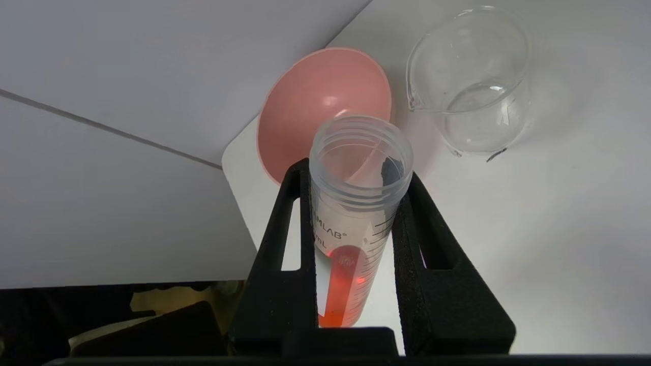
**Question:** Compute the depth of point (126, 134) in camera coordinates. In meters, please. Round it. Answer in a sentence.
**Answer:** The camera sees point (126, 134) at a depth of 0.39 meters.

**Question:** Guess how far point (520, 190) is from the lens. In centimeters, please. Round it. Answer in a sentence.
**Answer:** Point (520, 190) has a depth from the camera of 28 centimeters.

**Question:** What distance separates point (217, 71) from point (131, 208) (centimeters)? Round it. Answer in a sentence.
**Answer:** A string stretched from point (217, 71) to point (131, 208) would measure 27 centimeters.

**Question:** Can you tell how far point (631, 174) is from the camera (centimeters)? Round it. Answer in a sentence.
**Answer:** From the viewpoint of this photo, point (631, 174) is 25 centimeters away.

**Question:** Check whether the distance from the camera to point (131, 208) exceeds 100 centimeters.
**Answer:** no

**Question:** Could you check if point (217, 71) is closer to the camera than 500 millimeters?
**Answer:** yes

